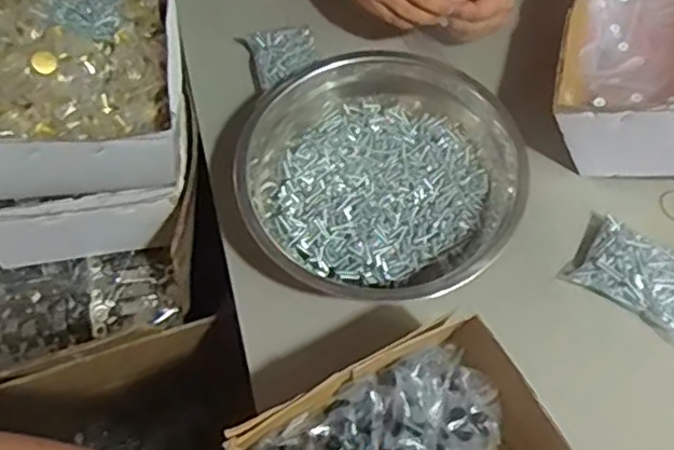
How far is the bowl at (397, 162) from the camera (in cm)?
64.5
